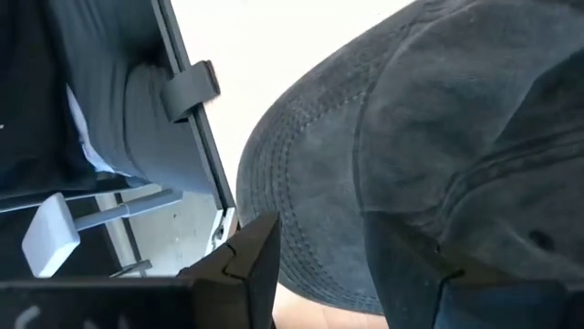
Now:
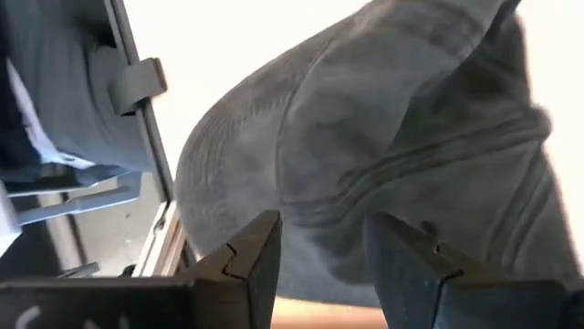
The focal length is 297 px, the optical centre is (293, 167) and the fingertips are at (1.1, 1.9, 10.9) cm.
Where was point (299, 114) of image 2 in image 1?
[381, 114]
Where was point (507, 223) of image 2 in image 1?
out of view
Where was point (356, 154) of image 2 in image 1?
[453, 157]
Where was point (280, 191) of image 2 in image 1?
[360, 201]
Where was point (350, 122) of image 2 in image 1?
[451, 120]
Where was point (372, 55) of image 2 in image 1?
[484, 35]
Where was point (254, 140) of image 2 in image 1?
[324, 144]
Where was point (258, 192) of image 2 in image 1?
[333, 201]
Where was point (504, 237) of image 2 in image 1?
out of view
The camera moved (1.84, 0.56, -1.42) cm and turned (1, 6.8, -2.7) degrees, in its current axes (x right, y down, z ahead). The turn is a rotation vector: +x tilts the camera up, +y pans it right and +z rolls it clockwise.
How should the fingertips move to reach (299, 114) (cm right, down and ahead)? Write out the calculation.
Match in image 1: (381, 114)
Lens distortion: small
Corrected for the turn = (381, 114) rotated by (-1, -6.8, 2.7) degrees = (346, 124)
Disparity in x = 346 − 299 = 47 px
Pixels from centre = 346 − 293 = 53 px
Depth = (focal length × move right − pixels from centre × move ahead) / disparity = (297 × 1.84 − 53 × (-1.42)) / 47 = (546.48 − (-75.26)) / 47 = 621.74 / 47 = 13.2 cm
Right of the camera = (x − centre x) × depth / focal length = (299 − 293) × 13.2 / 297 = 0.3 cm
Down from the camera = (y − centre y) × depth / focal length = (114 − 167) × 13.2 / 297 = -2.4 cm
Offset = (right, down, depth) − fingertips = (0.3, -2.4, 13.2) − (1.1, 1.9, 10.9) = (-0.8, -4.3, 2.3) cm
If I closed now, would that point be between the fingertips? no
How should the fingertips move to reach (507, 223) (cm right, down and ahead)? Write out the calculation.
Match in image 1: out of view, so can't triangulate
Estimated depth ≈ 13.3 cm
Right of the camera = (x − centre x) × depth / focal length = (507 − 293) × 13.3 / 297 = 9.6 cm
Down from the camera = (y − centre y) × depth / focal length = (223 − 167) × 13.3 / 297 = 2.5 cm
Offset = (right, down, depth) − fingertips = (9.6, 2.5, 13.3) − (1.1, 1.9, 10.9) = (8.5, 0.6, 2.4) cm
If I closed now, would that point be between the fingertips? no
